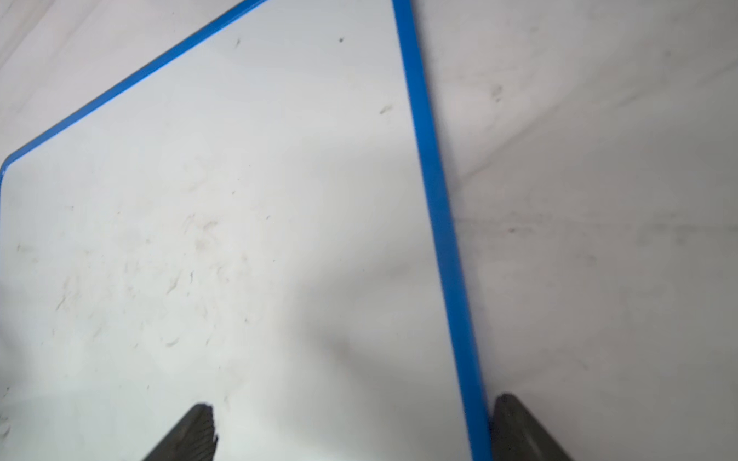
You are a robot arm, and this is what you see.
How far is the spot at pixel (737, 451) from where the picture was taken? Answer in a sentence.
The camera depth at the spot at pixel (737, 451) is 3.3 in.
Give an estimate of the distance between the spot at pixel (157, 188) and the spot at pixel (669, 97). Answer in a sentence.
In the real scene, the spot at pixel (157, 188) and the spot at pixel (669, 97) are separated by 7.5 in, point to point.
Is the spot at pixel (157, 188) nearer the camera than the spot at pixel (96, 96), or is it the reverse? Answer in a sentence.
From the camera's viewpoint, the closer of the spot at pixel (157, 188) and the spot at pixel (96, 96) is the spot at pixel (157, 188).
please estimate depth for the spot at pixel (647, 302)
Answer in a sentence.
The spot at pixel (647, 302) sits 3.6 in from the camera.
